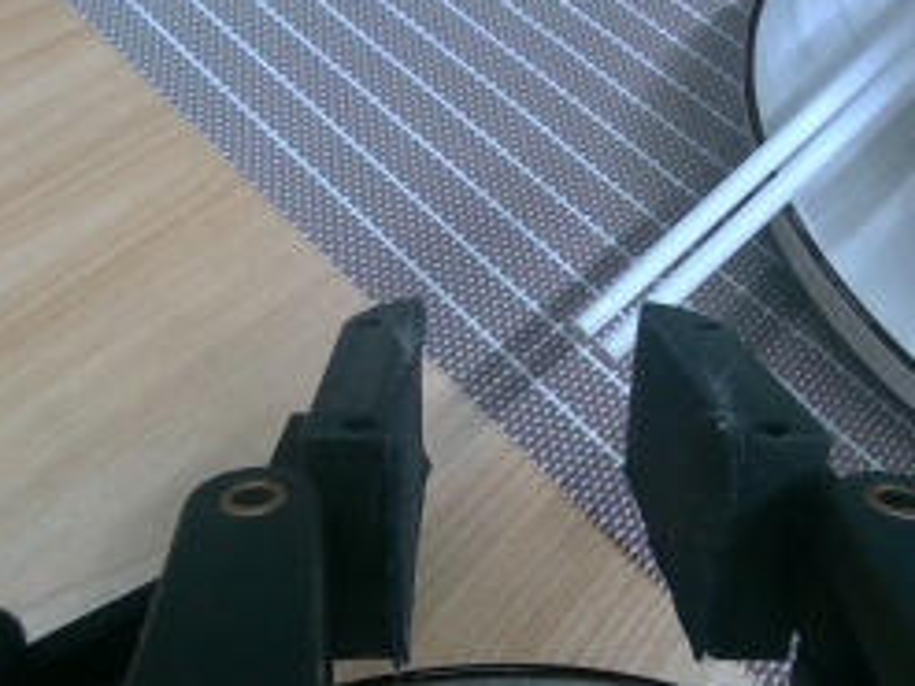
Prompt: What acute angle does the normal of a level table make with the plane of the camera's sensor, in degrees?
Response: 61

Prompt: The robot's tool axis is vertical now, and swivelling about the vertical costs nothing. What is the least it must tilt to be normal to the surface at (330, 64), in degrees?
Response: 0

